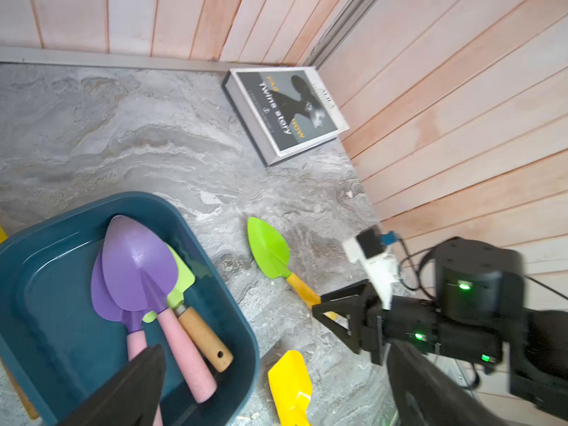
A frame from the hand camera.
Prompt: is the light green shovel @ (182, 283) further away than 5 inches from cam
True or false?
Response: true

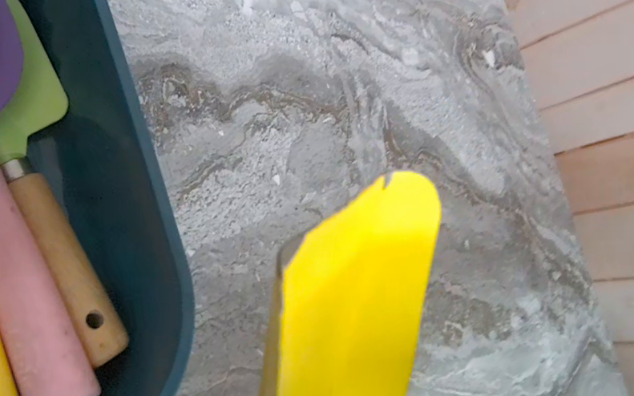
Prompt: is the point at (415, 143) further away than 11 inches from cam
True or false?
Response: true

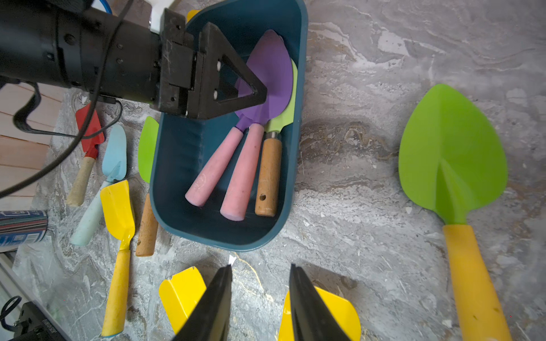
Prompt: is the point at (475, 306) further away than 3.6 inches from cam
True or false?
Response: true

